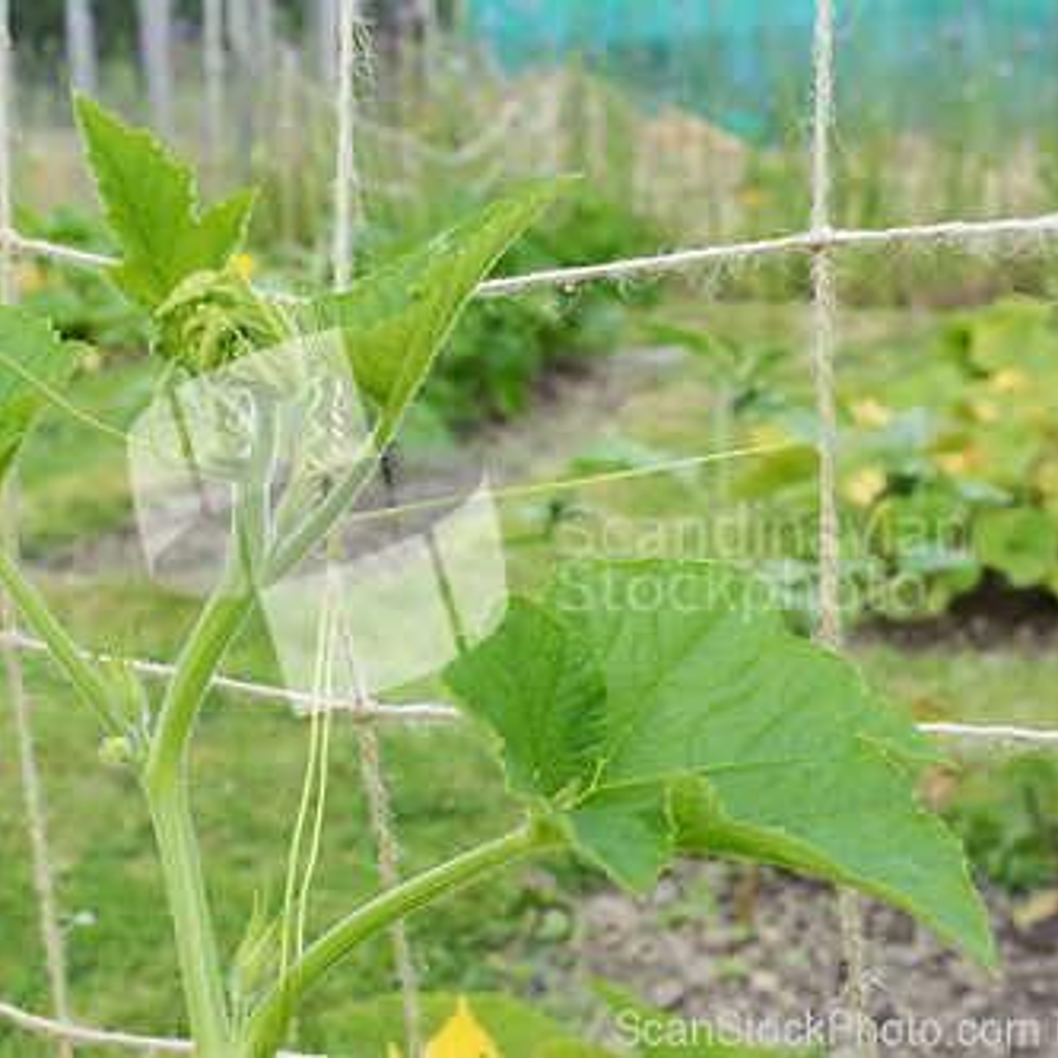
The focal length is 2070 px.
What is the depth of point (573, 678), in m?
0.638
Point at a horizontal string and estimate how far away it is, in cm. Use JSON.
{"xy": [144, 668], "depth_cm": 85.7}
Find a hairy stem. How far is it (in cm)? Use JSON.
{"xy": [189, 910], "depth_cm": 66.4}
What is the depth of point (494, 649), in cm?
63.1
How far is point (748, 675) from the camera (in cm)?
65.4
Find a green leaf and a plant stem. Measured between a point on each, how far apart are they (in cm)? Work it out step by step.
Green leaf: pixel (706, 738), depth ≈ 64.8 cm
Plant stem: pixel (176, 799), depth ≈ 66.7 cm
Offset across the image ≈ 17.0 cm
Depth offset = 66.7 − 64.8 = 1.9 cm
Total distance = √(offset across the image² + depth offset²) = √(17.0² + 1.9²) = 17.1 cm
